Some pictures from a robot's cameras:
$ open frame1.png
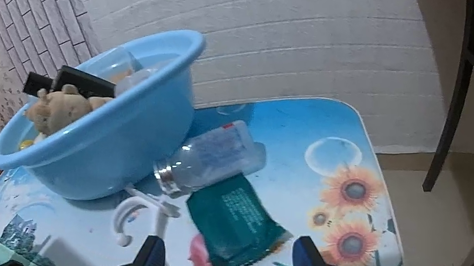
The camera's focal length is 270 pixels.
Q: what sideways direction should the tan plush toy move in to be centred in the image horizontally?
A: Right.
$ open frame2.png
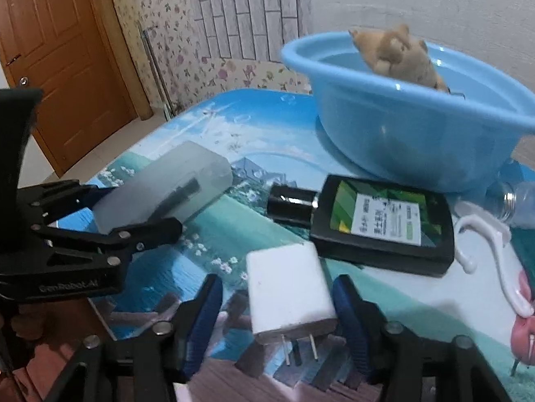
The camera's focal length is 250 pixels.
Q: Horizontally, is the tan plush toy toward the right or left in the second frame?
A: Right.
